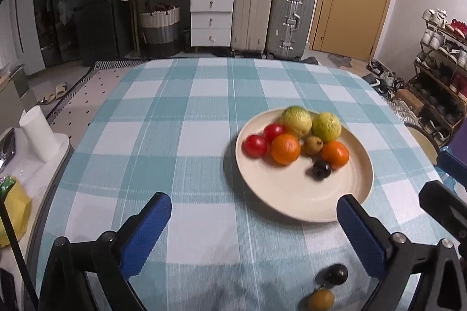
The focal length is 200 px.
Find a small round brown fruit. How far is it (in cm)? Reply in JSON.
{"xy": [312, 146], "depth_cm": 27.1}
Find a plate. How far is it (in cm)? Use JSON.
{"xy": [288, 188], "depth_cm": 24.2}
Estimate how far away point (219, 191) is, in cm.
23.3
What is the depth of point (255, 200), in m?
0.229
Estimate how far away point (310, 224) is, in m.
0.212
